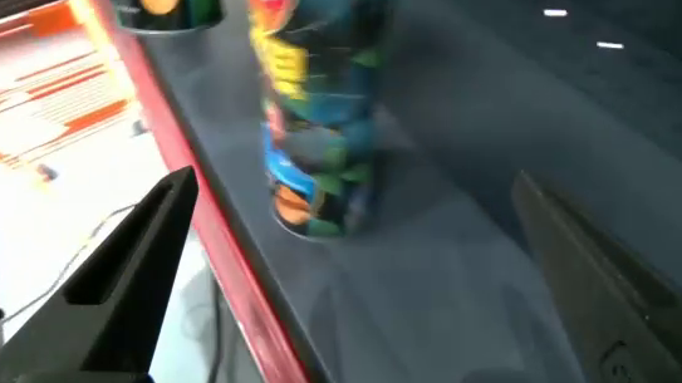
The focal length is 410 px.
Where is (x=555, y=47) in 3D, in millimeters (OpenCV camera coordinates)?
(188, -127, 363)

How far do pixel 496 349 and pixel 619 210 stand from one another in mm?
139

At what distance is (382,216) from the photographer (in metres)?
0.281

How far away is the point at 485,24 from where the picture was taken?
1.318ft

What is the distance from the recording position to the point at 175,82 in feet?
1.129

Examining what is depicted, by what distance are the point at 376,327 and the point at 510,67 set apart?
264mm

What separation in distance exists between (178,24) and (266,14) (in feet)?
0.344

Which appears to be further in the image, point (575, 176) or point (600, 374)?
point (575, 176)

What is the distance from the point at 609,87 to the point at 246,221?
11.96 inches

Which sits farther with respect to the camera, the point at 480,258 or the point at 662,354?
the point at 480,258

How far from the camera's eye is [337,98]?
18.2cm

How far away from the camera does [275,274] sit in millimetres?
252

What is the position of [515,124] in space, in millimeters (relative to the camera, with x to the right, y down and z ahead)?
(137, -52, 326)

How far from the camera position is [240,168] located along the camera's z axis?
0.972 feet

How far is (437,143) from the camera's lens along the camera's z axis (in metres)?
0.318

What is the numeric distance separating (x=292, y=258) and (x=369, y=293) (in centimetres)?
5.3

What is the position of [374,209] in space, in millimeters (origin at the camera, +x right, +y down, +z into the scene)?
(23, 12, 284)

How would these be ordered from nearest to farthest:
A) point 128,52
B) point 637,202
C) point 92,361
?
point 92,361
point 637,202
point 128,52

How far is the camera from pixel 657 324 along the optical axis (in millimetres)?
73

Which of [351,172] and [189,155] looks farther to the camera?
[189,155]

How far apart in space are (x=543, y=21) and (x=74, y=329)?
41.9cm

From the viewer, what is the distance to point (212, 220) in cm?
27.6

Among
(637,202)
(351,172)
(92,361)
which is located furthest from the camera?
(637,202)
